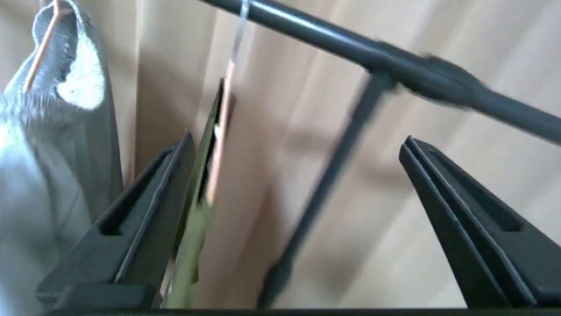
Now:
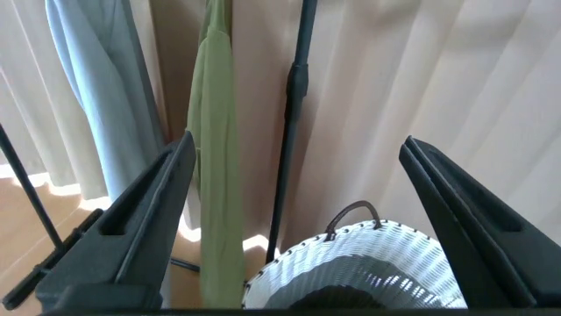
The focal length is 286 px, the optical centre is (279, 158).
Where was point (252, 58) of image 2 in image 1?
[239, 181]
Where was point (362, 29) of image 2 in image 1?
[357, 189]
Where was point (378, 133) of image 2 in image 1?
[354, 277]
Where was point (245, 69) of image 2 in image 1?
[230, 188]
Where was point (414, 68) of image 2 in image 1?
[401, 234]
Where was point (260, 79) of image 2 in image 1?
[243, 201]
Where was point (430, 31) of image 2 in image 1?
[424, 208]
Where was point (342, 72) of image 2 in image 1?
[329, 219]
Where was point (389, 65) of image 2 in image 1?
[378, 225]
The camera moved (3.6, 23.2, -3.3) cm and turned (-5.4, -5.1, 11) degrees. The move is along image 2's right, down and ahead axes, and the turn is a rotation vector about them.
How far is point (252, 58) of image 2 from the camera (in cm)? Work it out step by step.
Match in image 1: (239, 181)
Lens distortion: small
Without the rotation = (239, 181) rotated by (5.4, 5.1, -11) degrees = (267, 159)
Disparity in y = 159 - 58 = 101 px
Pixels from centre = 159 - 158 = 1 px
Depth = (focal length * move down - pixels from centre * move ahead) / disparity = (286 * 23.2 - 1 * (-3.3)) / 101 = (6635.2 - (-3.3)) / 101 = 6638.5 / 101 = 65.7 cm
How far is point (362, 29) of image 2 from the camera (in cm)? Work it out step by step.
Match in image 1: (357, 189)
Lens distortion: small
Without the rotation = (357, 189) rotated by (5.4, 5.1, -11) degrees = (387, 144)
Disparity in y = 144 - 29 = 115 px
Pixels from centre = 144 - 158 = -14 px
Depth = (focal length * move down - pixels from centre * move ahead) / disparity = (286 * 23.2 - (-14) * (-3.3)) / 115 = (6635.2 - 46.2) / 115 = 6589 / 115 = 57.3 cm
